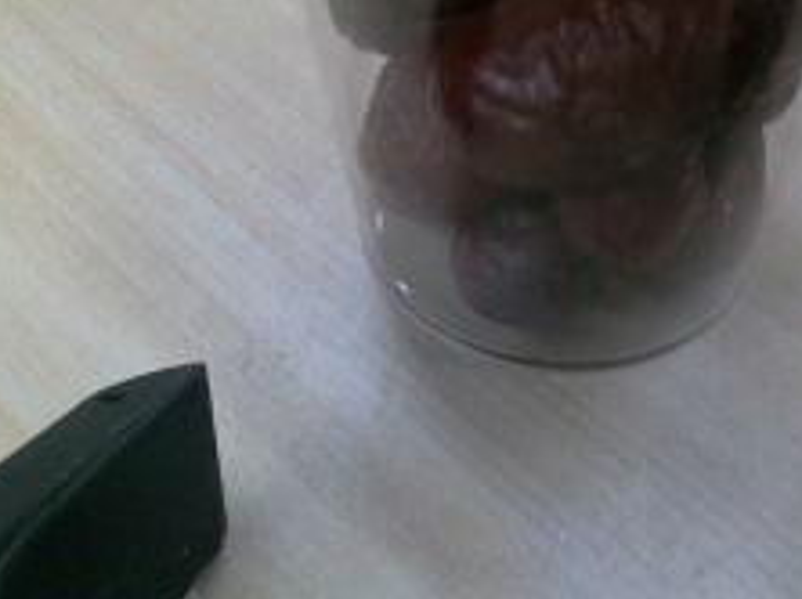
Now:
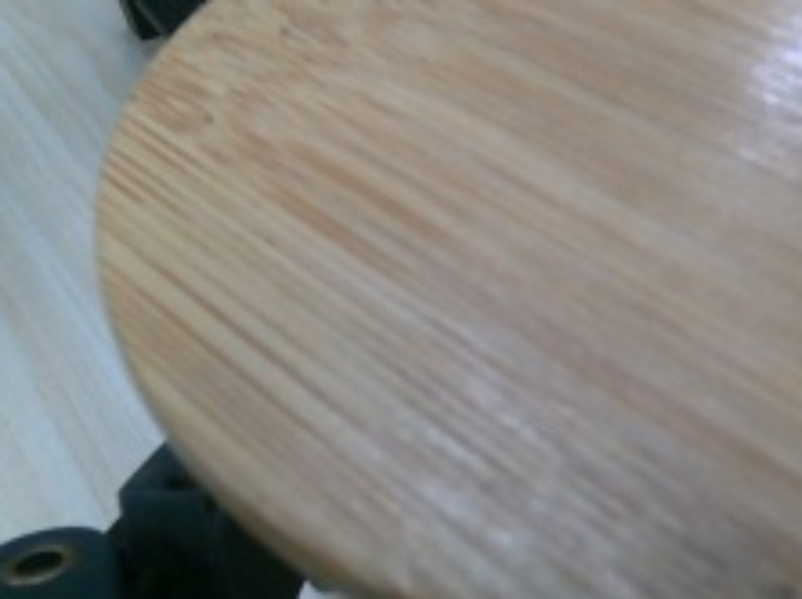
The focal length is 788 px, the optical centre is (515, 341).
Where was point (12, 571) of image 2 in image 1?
on the gripper
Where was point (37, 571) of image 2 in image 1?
on the gripper
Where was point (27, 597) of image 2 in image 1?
on the gripper
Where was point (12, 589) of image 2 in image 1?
on the gripper
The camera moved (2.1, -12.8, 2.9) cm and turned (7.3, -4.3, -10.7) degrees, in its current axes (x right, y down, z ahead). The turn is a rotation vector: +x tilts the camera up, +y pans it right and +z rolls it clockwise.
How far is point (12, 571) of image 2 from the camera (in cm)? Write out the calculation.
Match in image 1: it moves with the camera, so can't triangulate
Estimated depth: about 6.3 cm
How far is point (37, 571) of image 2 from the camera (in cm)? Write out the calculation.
Match in image 1: it moves with the camera, so can't triangulate
Estimated depth: about 6.5 cm
